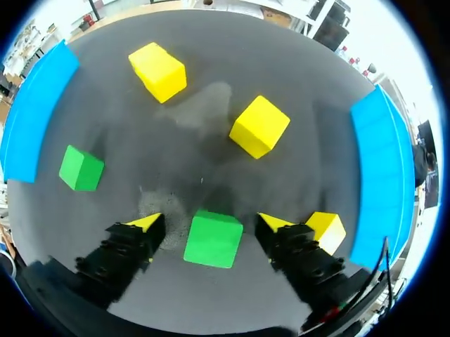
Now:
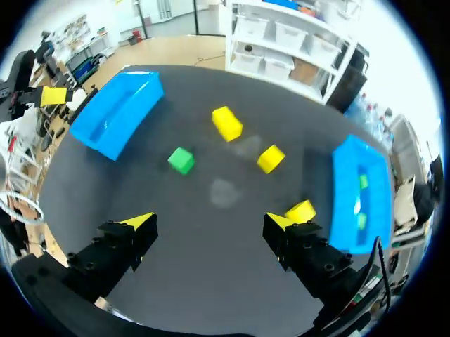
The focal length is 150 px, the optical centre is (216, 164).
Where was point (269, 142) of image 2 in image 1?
[249, 92]
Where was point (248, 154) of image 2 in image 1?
[207, 122]
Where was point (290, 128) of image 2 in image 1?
[281, 67]
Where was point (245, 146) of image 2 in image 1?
[197, 106]
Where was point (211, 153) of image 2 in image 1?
[132, 135]
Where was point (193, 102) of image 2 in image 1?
[114, 57]
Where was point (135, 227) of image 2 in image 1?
on the gripper
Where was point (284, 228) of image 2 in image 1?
on the gripper
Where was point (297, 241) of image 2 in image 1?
on the gripper
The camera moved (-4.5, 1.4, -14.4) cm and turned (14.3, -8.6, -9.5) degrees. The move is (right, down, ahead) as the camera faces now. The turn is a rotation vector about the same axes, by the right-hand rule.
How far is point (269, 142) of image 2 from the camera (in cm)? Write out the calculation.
In image 1: (249, 92)
Lens distortion: too large to triangulate
Depth ≈ 27.9 cm
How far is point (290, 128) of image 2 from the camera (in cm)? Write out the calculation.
In image 1: (281, 67)
Lens distortion: too large to triangulate
Depth ≈ 29.5 cm
